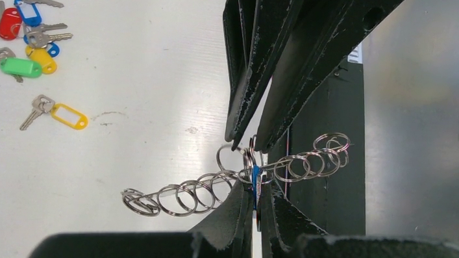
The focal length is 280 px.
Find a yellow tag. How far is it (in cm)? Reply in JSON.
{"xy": [64, 114], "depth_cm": 37.5}
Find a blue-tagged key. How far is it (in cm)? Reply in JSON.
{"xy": [28, 10], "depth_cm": 38.6}
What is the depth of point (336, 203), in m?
0.441
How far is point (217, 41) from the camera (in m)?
0.447
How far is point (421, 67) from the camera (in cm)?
53.4
